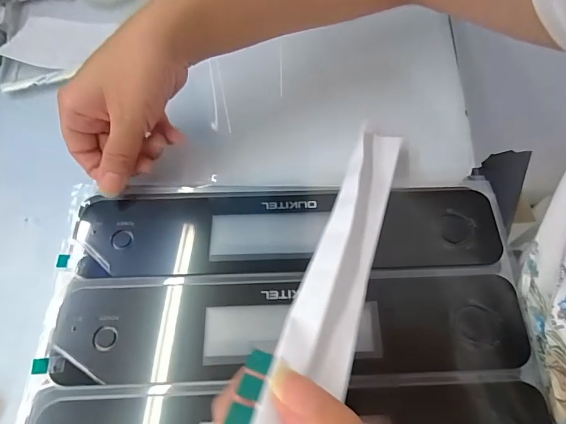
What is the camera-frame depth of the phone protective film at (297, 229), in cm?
29.7
